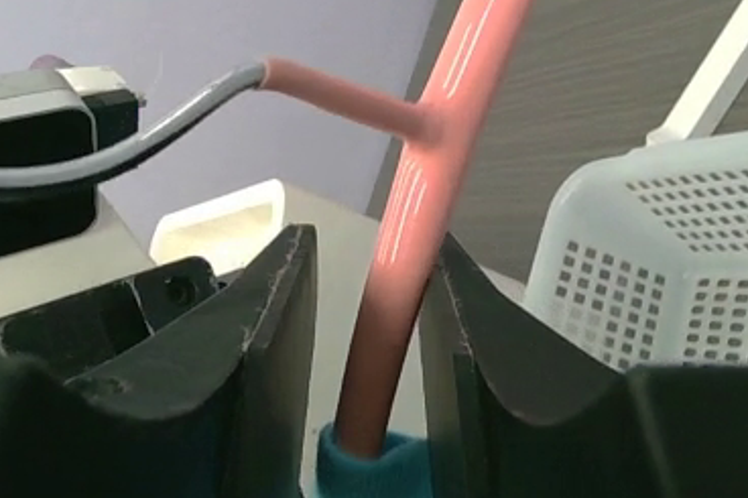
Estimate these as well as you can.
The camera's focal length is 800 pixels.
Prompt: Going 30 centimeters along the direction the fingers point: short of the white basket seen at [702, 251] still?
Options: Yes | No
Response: No

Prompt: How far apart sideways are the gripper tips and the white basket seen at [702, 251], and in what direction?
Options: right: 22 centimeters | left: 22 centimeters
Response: right: 22 centimeters

